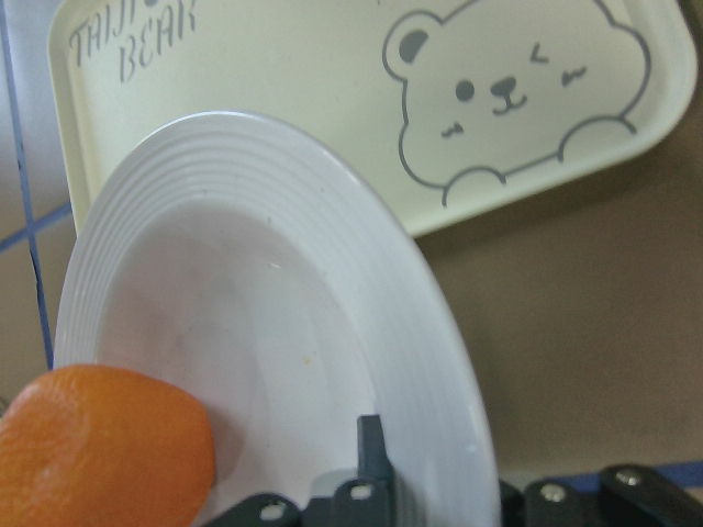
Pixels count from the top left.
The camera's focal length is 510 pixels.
### the depth at the surface at 97,231?
The surface at 97,231 sits 21.3 centimeters from the camera.

### quick q: the surface at 683,448 under 10 centimeters from the cam?
No.

### In terms of distance from the camera, does the surface at 167,186 exceed the surface at 441,79?
No.

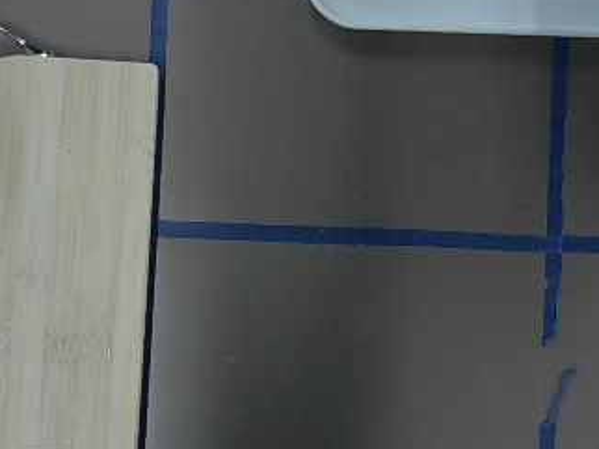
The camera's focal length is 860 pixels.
### the depth at the surface at 525,252?
The surface at 525,252 sits 52.3 centimeters from the camera.

### quick q: the surface at 207,302 under 26 centimeters from the cam?
No.

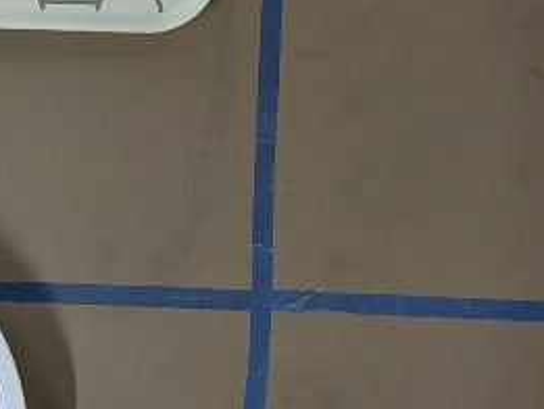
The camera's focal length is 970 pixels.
### the depth at the surface at 332,286?
The surface at 332,286 sits 47.7 centimeters from the camera.

### quick q: the surface at 192,67 under 20 centimeters from the cam?
No.

